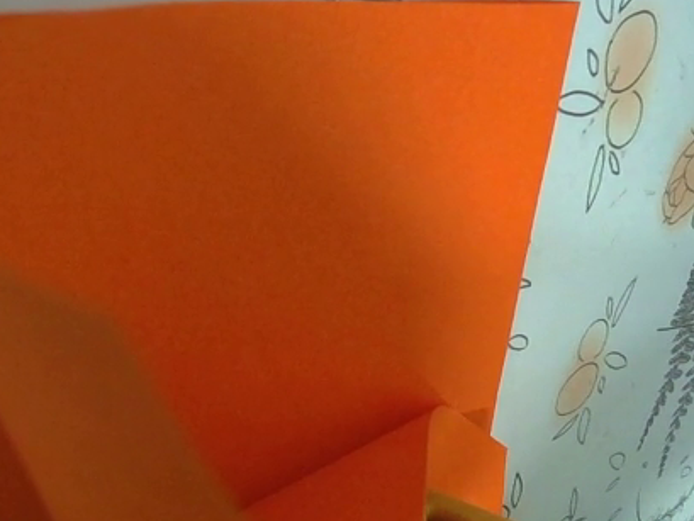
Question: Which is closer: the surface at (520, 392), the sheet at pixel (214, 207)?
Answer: sheet at pixel (214, 207)

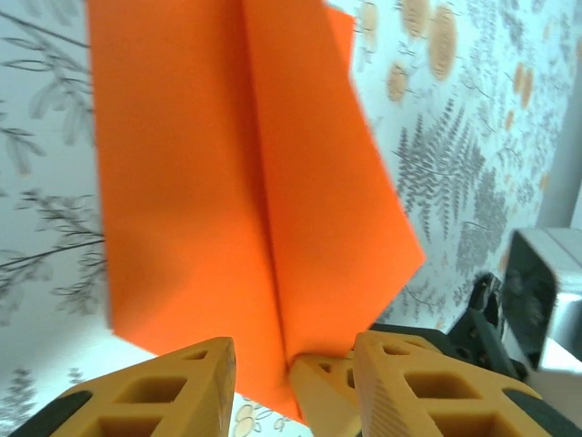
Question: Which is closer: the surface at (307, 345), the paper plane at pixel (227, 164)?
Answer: paper plane at pixel (227, 164)

